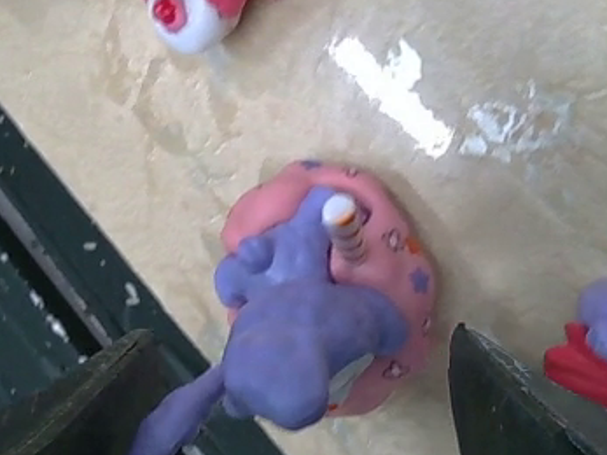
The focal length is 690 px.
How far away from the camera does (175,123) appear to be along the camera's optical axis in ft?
0.687

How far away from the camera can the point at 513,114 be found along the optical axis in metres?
0.158

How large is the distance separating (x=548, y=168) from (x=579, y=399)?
6.9cm

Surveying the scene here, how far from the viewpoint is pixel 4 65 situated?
24.6 cm

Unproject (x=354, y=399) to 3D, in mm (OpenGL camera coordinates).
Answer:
(12, -41, -160)

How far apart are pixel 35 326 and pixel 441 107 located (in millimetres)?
167

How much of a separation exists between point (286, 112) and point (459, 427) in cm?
9.6

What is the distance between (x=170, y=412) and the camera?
0.113 metres

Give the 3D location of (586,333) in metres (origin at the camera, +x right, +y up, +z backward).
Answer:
(0.053, -0.020, -0.126)

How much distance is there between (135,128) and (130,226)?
0.031 meters

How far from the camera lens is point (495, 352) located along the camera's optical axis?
124 mm

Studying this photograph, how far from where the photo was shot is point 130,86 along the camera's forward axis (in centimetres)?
21.7

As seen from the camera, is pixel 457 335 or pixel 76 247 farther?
pixel 76 247

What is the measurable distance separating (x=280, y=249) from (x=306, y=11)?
2.60 inches

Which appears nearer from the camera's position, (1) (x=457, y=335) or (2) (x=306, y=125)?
(1) (x=457, y=335)

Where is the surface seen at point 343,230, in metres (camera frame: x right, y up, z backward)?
(0.008, -0.001, -0.132)

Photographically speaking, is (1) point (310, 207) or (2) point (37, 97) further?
(2) point (37, 97)

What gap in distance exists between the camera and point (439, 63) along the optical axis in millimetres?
166

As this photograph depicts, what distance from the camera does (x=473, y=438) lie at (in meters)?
0.126

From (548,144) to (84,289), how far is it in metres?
0.164

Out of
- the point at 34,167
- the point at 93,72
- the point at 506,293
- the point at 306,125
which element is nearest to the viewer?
the point at 506,293

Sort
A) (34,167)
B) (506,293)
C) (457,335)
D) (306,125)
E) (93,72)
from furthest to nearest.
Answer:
(34,167) > (93,72) > (306,125) > (506,293) > (457,335)

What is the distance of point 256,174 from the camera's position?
19.7cm
